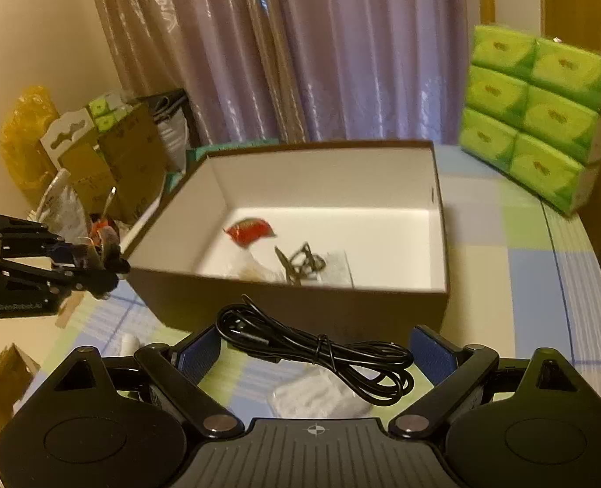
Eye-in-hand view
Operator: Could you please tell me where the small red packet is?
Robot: The small red packet is inside the open box.
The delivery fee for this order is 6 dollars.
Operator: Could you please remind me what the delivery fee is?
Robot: The delivery fee is 6 dollars.
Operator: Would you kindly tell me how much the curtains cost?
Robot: I'm sorry, but I can't tell the price of the curtains from a photo.
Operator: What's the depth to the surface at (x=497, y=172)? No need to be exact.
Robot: around 50 cm
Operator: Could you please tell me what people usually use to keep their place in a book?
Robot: People usually use a bookmark to keep their place in a book.
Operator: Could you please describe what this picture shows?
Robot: A black gripper holds a bundled black cable in front of an open box on a table with a checked cover, with green packs stacked to the right and curtains behind.
